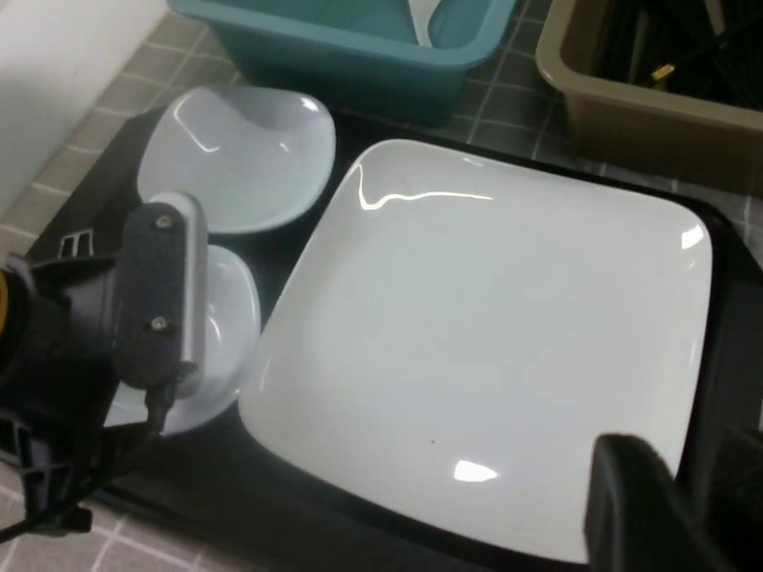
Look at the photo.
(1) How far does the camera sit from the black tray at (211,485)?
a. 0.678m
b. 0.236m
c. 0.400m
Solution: c
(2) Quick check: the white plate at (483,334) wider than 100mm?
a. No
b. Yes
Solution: b
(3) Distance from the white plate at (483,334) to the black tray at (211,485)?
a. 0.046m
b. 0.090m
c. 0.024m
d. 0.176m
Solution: d
